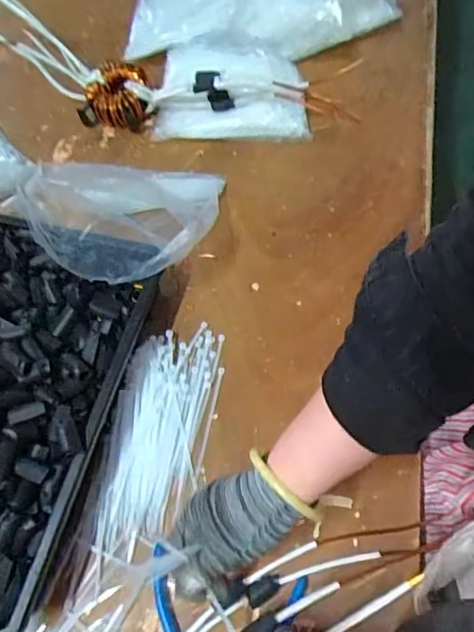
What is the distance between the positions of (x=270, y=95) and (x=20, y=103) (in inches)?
13.87

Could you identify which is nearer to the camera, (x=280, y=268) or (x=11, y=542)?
(x=11, y=542)

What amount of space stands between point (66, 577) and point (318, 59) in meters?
0.709

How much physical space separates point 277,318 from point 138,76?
14.60 inches

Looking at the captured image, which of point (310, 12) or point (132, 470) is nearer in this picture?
point (132, 470)

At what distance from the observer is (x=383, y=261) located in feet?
1.108

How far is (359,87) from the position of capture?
2.325 feet

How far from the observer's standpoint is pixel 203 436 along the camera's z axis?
1.649 ft

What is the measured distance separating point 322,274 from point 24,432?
352 millimetres

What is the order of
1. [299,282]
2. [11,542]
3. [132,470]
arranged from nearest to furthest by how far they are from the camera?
[11,542], [132,470], [299,282]

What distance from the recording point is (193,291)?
0.580 metres

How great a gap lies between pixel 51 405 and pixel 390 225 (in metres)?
0.436

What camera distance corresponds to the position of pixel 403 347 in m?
0.310

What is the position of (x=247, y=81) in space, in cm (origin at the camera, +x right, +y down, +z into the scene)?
(1.3, -28.7, 62.3)

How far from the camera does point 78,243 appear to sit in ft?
1.709

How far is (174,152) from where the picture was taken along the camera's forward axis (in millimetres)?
668

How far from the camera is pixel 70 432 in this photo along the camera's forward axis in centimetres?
43.5

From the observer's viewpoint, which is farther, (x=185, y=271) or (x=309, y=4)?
(x=309, y=4)

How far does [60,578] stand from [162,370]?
0.206 metres

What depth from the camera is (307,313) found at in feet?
1.855

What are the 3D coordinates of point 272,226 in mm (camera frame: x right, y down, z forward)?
(42, -108, 613)

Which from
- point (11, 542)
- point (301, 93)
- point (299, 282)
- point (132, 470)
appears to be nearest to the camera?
point (11, 542)

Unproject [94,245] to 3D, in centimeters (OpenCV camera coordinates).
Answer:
(-14.7, -7.3, 52.5)
